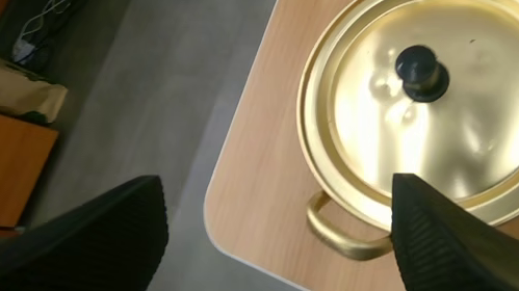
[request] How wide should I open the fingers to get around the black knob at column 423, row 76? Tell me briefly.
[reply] About 2.2cm across.
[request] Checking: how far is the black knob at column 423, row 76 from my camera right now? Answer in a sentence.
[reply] The depth is 21.5cm.
